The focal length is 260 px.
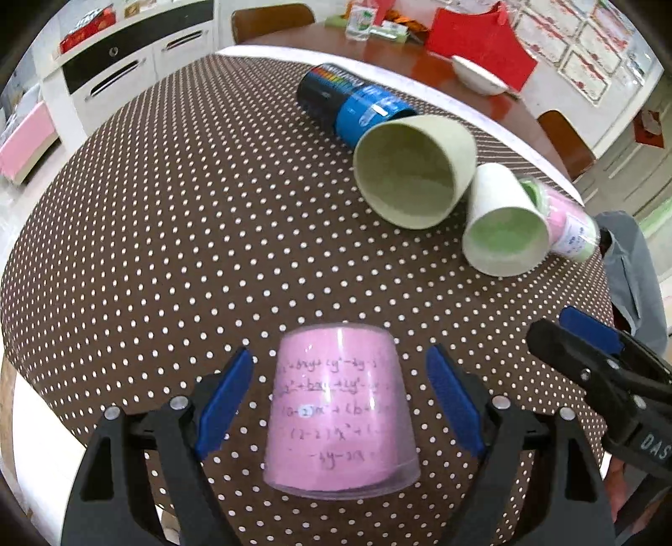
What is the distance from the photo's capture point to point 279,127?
224 millimetres

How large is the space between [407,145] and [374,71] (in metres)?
0.316

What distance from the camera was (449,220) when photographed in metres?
0.209

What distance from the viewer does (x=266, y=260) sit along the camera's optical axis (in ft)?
0.533

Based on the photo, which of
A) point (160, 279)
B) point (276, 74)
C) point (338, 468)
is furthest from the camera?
point (276, 74)

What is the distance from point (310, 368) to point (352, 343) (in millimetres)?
19

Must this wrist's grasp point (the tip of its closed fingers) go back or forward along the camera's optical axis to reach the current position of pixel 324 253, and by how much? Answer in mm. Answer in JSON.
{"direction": "forward", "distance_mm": 42}

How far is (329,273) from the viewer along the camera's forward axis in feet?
0.548

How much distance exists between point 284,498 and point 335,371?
0.316ft

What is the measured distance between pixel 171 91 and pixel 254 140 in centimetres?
21.8

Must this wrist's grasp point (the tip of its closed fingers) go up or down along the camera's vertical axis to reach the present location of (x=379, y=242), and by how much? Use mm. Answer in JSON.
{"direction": "up", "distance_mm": 62}

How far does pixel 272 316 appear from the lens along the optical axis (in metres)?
0.149

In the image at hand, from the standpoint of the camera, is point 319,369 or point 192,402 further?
point 319,369

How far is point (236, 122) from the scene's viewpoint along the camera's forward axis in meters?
0.217

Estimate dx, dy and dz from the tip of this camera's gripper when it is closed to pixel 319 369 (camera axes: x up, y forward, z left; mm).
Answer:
(2, -39, 7)

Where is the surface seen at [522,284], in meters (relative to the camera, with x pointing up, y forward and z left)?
(-0.003, 0.199, -0.175)

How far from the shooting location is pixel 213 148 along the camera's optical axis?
196mm

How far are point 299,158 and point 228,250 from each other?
106 millimetres

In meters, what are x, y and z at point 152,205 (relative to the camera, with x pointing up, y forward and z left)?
(0.061, 0.162, 0.149)

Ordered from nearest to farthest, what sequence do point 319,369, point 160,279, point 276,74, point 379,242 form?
point 319,369
point 160,279
point 379,242
point 276,74

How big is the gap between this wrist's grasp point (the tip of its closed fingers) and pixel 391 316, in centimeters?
4.8

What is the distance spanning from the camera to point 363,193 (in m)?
0.188

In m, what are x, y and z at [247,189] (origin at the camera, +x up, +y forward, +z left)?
(0.071, 0.183, 0.070)

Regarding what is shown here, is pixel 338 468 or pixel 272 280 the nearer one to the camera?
pixel 338 468

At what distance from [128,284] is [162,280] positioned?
3.0 centimetres

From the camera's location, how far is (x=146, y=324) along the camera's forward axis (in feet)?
0.425
